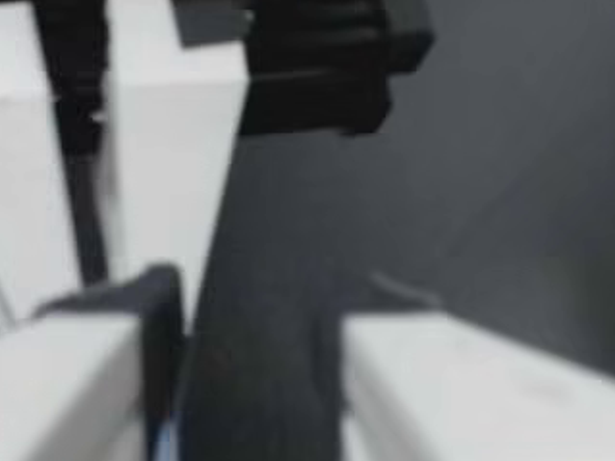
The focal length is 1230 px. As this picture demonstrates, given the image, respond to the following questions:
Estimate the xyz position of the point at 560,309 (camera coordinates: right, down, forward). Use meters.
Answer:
(0.081, 0.025, 0.399)

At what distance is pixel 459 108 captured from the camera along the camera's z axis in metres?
0.45

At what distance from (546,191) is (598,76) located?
63mm

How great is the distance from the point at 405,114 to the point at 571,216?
2.75 inches

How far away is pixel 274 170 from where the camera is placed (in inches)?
16.77

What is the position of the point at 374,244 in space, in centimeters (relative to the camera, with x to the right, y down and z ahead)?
(2.2, 0.4, 40.9)

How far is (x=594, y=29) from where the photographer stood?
0.48m

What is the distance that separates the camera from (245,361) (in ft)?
1.24

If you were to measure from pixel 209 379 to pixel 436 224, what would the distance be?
97 millimetres

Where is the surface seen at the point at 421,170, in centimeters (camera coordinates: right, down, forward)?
(3.9, -2.1, 43.1)

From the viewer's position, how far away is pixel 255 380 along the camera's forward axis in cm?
37.4

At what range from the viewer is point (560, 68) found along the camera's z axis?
46.7cm

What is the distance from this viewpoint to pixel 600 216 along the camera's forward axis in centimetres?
42.4

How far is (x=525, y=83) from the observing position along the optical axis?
0.46 meters

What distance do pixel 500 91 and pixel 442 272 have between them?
0.09 meters

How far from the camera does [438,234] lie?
1.359 ft
